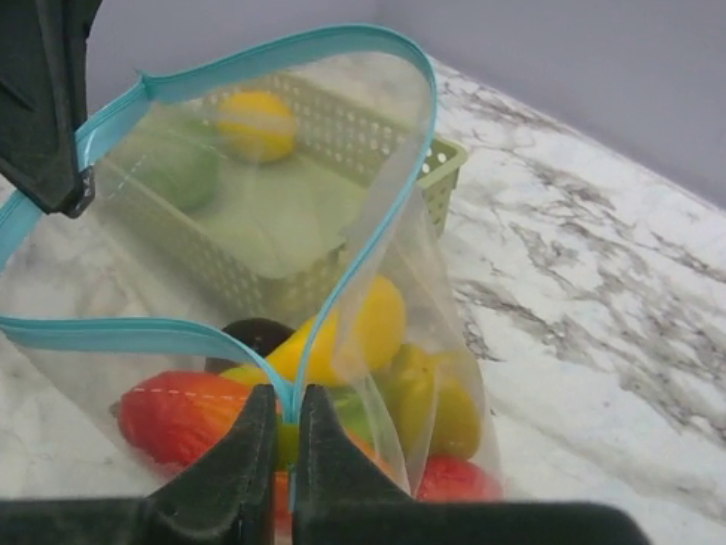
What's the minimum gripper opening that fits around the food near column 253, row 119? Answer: 76 mm
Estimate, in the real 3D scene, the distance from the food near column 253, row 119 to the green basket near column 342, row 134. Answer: 91 mm
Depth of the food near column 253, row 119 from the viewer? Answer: 569 mm
